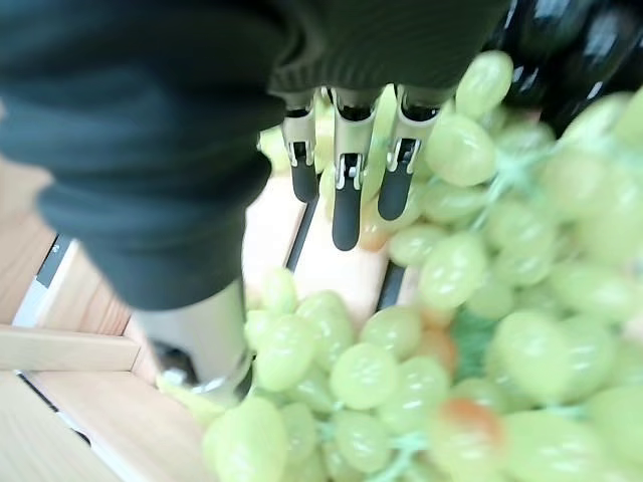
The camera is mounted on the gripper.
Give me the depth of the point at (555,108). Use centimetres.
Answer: The depth is 15.3 cm.
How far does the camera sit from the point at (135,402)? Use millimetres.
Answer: It's about 194 mm away.
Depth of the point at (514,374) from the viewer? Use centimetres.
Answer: It's 10.6 cm away.
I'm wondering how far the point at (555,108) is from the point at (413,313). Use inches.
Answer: That's roughly 4.8 in.
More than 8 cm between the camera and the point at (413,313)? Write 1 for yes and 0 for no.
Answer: 1
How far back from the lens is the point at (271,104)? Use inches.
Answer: Depth: 2.4 in.
